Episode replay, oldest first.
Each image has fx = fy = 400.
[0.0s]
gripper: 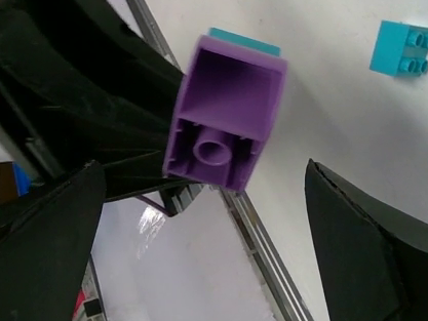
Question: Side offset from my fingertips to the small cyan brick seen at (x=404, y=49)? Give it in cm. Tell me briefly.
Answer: From here, 11.5 centimeters to the right.

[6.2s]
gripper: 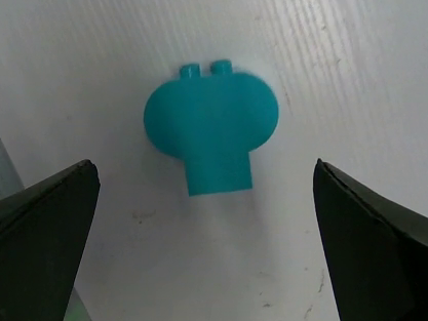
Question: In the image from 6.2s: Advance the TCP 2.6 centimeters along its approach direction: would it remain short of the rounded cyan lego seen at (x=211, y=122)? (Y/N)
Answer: Y.

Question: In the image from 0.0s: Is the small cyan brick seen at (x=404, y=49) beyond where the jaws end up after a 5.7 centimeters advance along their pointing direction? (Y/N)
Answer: Y.

